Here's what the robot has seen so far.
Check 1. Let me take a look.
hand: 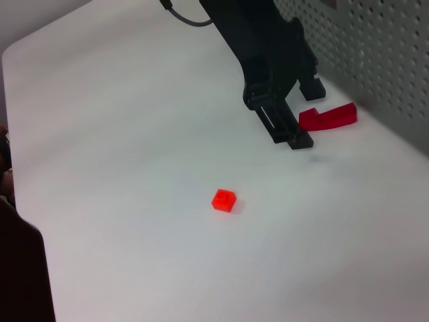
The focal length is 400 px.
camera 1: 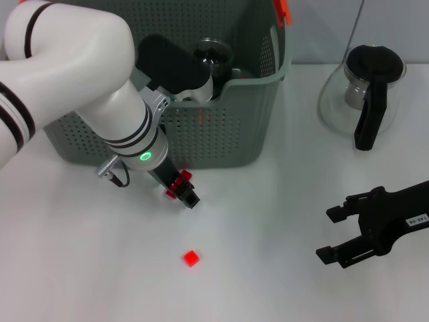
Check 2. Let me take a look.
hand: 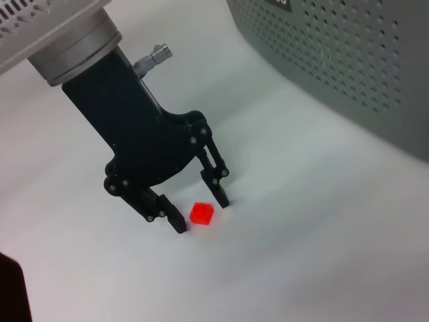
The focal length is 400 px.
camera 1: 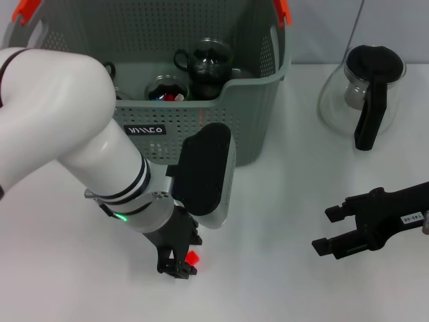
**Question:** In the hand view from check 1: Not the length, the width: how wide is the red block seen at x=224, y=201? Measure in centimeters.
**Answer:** 1.9 cm

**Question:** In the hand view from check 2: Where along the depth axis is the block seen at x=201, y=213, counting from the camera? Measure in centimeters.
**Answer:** 33.9 cm

